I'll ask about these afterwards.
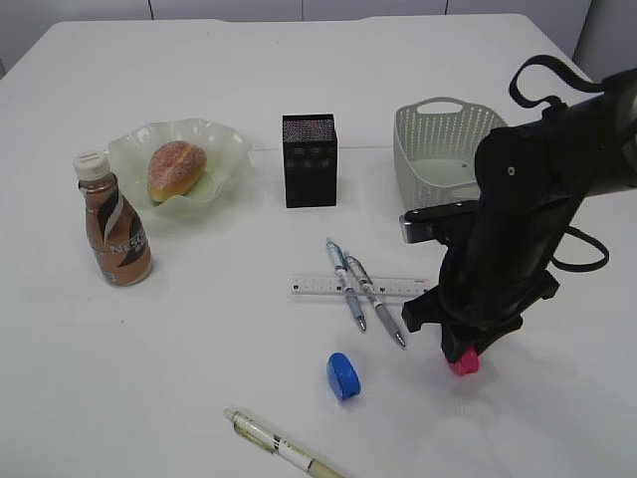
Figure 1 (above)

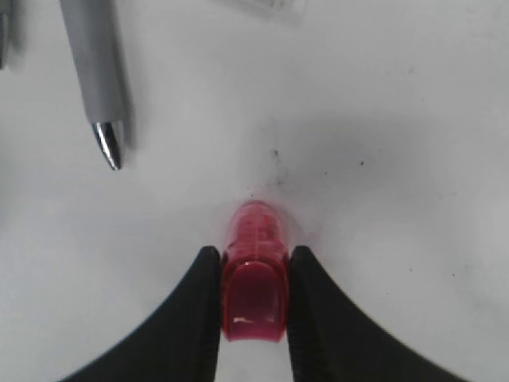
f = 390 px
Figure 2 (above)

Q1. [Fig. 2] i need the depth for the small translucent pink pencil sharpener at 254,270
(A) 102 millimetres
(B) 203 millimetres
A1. (A)

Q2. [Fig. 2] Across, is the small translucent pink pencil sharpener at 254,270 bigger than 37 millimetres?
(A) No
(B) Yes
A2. (A)

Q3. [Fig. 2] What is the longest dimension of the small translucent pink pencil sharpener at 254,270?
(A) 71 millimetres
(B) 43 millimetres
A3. (B)

